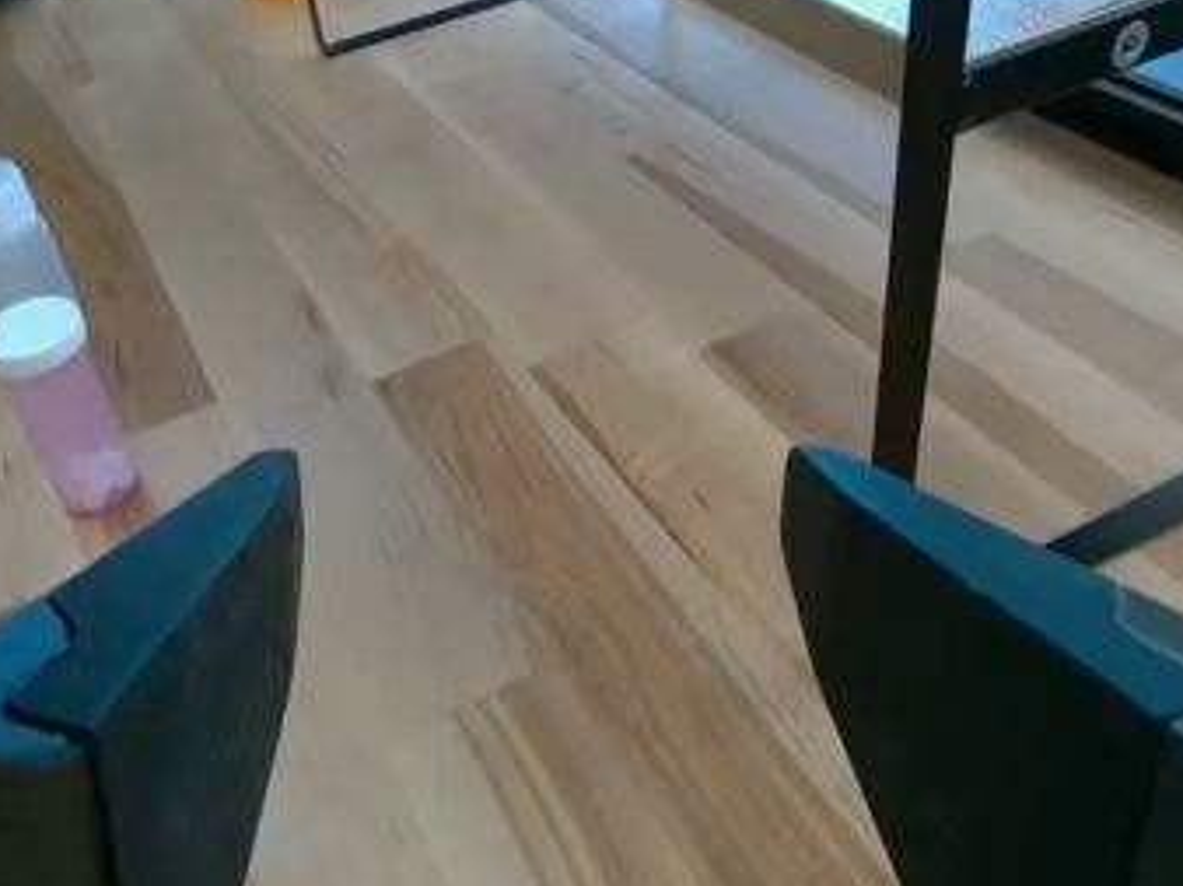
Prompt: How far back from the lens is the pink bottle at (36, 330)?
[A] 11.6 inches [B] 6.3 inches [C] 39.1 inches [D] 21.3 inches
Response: [A] 11.6 inches

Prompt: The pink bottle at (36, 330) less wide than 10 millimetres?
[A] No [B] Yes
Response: [A] No

